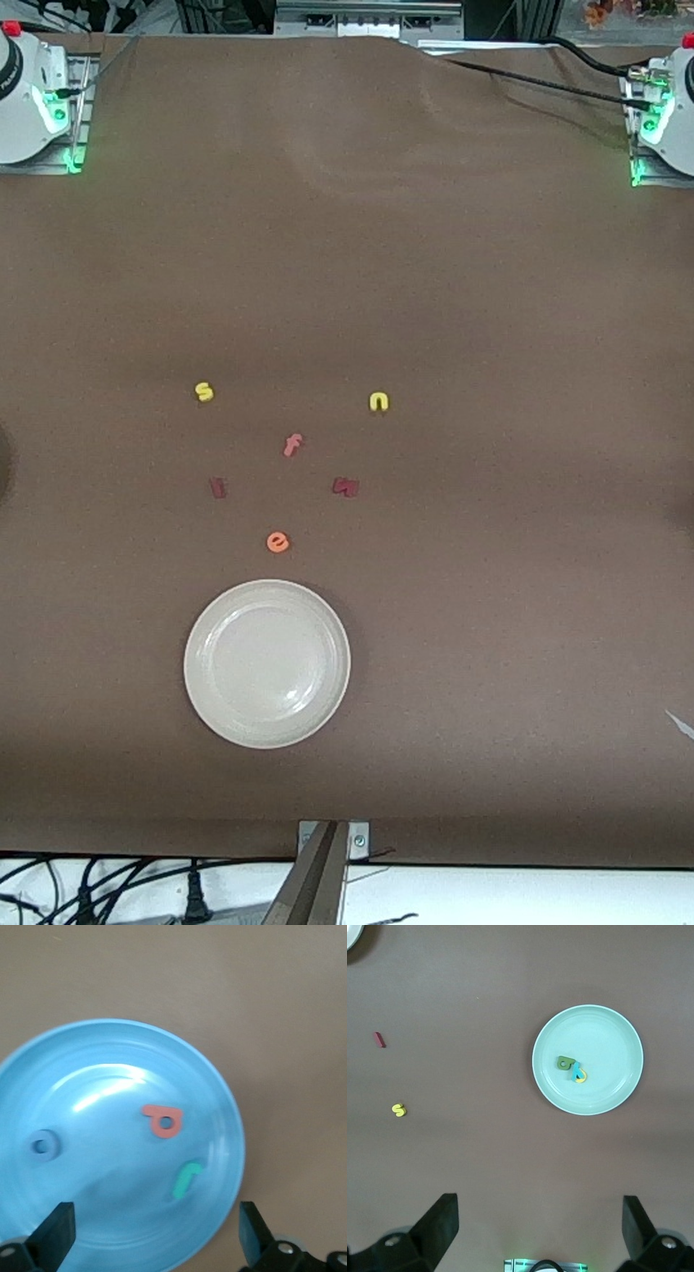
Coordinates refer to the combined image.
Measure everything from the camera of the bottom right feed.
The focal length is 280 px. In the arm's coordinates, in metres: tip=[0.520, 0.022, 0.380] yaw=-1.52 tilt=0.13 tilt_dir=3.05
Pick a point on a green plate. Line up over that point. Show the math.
Green plate: at (611, 1040)
Going straight down, the gripper lands at: (557, 1082)
Error right in the image ~ 0.098 m
Error up in the image ~ 0.077 m
Image right, in the arm's axes = (cos(yaw), sin(yaw)) = (cos(-1.52), sin(-1.52)) = (0.051, -0.999)
Image up, in the arm's axes = (-sin(yaw), cos(yaw)) = (0.999, 0.051)
Move = error right * image right + error up * image up = 0.098 * (0.051, -0.999) + 0.077 * (0.999, 0.051) = (0.082, -0.094) m
Target = tip + move = (0.520, 0.022) + (0.082, -0.094) = (0.602, -0.072) m
Length of the move = sqrt(0.082**2 + (-0.094)**2) = 0.125 m
Lined up to begin with (within 0.02 m)? 0.125 >= 0.02, so no
